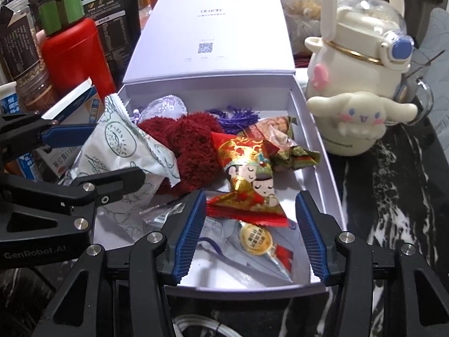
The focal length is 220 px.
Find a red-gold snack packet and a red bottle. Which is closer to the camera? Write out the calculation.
Red-gold snack packet: at (252, 201), depth ≈ 12.8 cm
Red bottle: at (74, 58), depth ≈ 21.3 cm
Depths: 12.8 < 21.3
Closer to the camera: red-gold snack packet
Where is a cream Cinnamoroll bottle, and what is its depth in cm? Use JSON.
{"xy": [361, 56], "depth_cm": 14.8}
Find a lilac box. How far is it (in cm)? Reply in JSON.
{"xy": [213, 45], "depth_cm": 26.4}
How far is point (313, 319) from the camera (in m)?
0.12
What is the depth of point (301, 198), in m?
0.11
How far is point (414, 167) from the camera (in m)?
0.22
